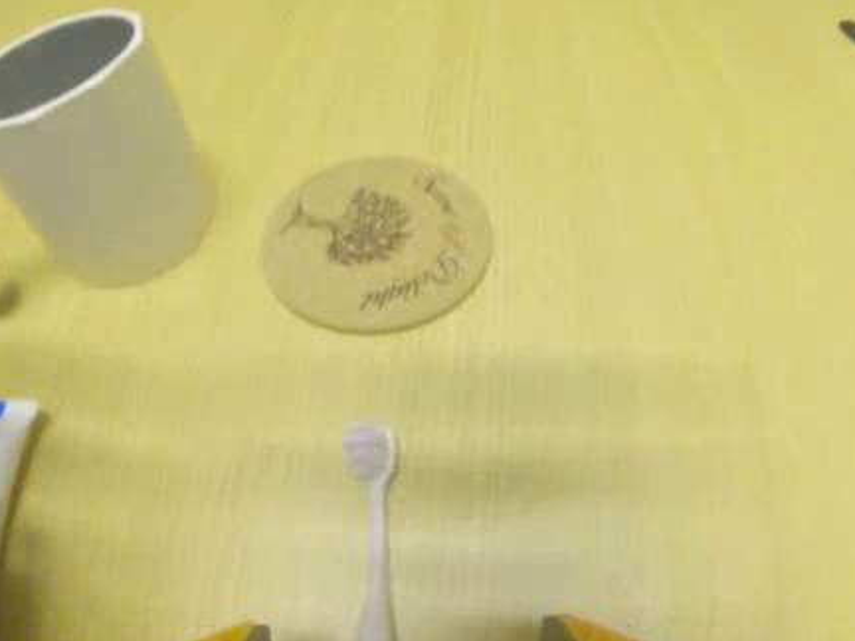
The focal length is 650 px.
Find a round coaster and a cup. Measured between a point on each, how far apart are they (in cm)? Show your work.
Round coaster: at (382, 230), depth ≈ 21.3 cm
Cup: at (66, 115), depth ≈ 14.3 cm
Offset across the image ≈ 8.6 cm
Depth offset = 21.3 - 14.3 = 7.0 cm
Total distance = √(offset across the image² + depth offset²) = √(8.6² + 7.0²) = 11.1 cm
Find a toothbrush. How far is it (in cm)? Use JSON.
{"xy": [367, 442], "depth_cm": 17.9}
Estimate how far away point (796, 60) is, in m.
0.285
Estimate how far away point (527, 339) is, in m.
0.192
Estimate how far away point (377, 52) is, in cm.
28.3
